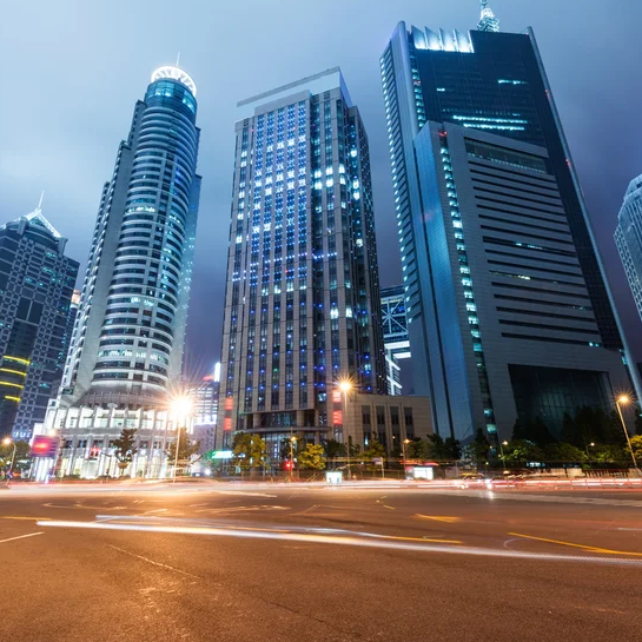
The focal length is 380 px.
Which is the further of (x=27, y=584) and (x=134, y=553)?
(x=134, y=553)

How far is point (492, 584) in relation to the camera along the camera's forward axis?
257 inches

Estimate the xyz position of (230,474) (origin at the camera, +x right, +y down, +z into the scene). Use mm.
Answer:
(-17448, 29523, 74032)

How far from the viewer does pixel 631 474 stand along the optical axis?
55.0m

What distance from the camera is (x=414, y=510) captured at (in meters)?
17.8

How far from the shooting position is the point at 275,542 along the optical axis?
412 inches

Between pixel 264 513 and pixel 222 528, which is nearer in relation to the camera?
pixel 222 528

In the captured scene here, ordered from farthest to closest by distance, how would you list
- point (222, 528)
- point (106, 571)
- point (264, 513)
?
1. point (264, 513)
2. point (222, 528)
3. point (106, 571)

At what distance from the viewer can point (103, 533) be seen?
1188 centimetres

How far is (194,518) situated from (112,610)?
10326 millimetres

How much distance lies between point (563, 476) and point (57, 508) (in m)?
65.5

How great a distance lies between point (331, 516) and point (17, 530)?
35.4 feet

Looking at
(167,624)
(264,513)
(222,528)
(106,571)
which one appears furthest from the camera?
(264,513)

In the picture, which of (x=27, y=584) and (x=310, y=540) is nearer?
(x=27, y=584)

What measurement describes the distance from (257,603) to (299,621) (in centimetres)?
104

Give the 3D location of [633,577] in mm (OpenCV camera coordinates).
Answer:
(5447, 4496, 6839)

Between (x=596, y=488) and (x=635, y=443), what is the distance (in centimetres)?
4189

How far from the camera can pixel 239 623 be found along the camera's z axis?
197 inches

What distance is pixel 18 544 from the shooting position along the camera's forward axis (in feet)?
33.6

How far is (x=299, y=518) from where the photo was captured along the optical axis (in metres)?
15.0

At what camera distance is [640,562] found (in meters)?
7.84

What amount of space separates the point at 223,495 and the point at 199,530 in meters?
16.4

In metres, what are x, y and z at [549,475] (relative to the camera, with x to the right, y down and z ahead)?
(35.74, 24.26, 60.81)
